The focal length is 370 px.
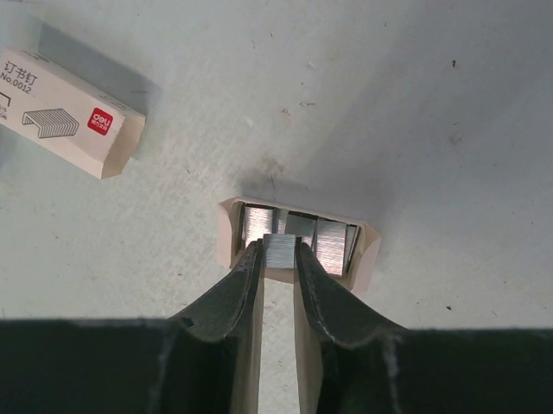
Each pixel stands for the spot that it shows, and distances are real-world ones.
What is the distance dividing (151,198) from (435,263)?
13.1 cm

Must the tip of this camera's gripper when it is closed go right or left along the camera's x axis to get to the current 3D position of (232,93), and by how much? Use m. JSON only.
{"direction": "left", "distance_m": 0.018}

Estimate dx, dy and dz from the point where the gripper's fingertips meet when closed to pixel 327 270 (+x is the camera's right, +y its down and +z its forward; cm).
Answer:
(2.1, 1.0, 1.0)

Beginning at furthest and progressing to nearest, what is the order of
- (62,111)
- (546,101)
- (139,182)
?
(139,182)
(62,111)
(546,101)

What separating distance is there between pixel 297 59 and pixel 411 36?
0.040 m

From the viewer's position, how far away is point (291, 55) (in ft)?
0.442

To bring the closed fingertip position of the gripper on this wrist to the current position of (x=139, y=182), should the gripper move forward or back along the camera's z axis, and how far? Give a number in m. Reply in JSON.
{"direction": "forward", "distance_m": 0.025}

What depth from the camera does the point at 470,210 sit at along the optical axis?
0.144 meters

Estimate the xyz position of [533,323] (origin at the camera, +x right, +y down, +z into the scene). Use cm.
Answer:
(11.2, 5.1, 15.9)

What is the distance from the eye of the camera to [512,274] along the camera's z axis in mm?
151

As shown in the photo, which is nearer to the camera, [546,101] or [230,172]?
[546,101]

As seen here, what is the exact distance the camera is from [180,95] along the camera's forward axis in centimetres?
15.1

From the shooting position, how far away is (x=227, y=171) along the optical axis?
161 millimetres

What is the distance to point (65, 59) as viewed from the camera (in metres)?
0.157

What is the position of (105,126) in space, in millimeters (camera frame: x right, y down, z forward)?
(-66, -31, 144)

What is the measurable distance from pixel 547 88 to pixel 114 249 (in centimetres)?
20.1

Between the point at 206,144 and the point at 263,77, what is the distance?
0.038 meters

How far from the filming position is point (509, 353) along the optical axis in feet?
0.103

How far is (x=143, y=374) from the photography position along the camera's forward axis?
3.1 centimetres

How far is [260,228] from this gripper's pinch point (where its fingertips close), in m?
0.015

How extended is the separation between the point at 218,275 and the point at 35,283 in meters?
0.121

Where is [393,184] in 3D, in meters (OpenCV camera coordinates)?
(0.046, -0.009, 0.147)

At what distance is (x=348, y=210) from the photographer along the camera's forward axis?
15.6cm

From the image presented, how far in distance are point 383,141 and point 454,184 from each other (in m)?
0.032

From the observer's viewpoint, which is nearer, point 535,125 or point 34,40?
point 535,125

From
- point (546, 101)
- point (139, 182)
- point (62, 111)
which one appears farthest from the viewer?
point (139, 182)

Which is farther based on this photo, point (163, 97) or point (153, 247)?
point (153, 247)
